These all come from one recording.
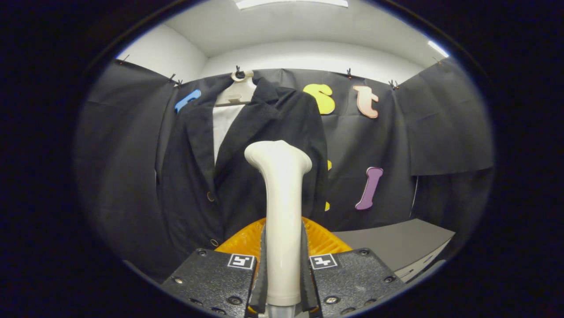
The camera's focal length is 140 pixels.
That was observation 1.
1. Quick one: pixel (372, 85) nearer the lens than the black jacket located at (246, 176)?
No.
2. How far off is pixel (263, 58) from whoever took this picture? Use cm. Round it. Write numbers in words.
One hundred ten centimetres.
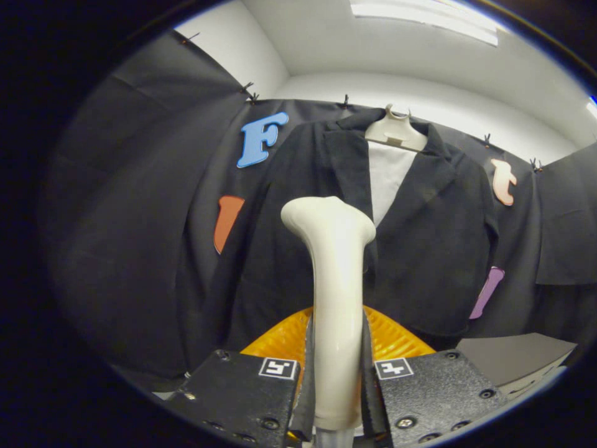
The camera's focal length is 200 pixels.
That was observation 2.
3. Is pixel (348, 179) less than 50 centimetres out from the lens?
Yes.
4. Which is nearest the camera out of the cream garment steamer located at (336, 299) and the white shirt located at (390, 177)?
The cream garment steamer.
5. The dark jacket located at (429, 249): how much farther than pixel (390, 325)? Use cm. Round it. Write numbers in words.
Fourteen centimetres.
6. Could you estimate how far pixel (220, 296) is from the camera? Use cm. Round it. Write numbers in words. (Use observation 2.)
Twenty-eight centimetres.
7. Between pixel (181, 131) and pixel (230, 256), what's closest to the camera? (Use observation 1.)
Pixel (230, 256).
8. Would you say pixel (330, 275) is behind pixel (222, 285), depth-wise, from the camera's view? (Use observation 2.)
No.
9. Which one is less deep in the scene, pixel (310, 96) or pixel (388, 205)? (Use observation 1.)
Pixel (310, 96).
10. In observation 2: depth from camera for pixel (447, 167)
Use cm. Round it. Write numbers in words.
Twenty-seven centimetres.
